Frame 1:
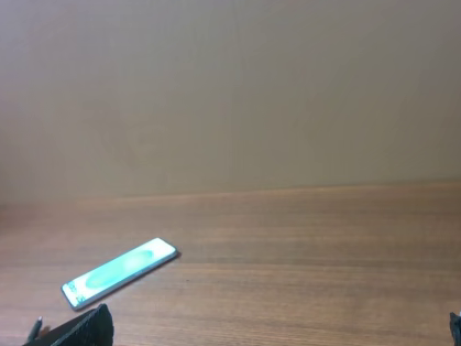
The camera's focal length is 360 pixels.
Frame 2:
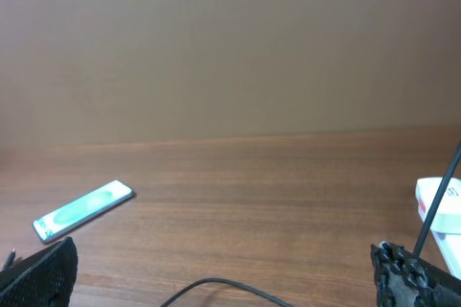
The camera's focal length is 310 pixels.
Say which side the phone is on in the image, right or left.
left
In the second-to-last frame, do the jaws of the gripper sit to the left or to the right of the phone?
right
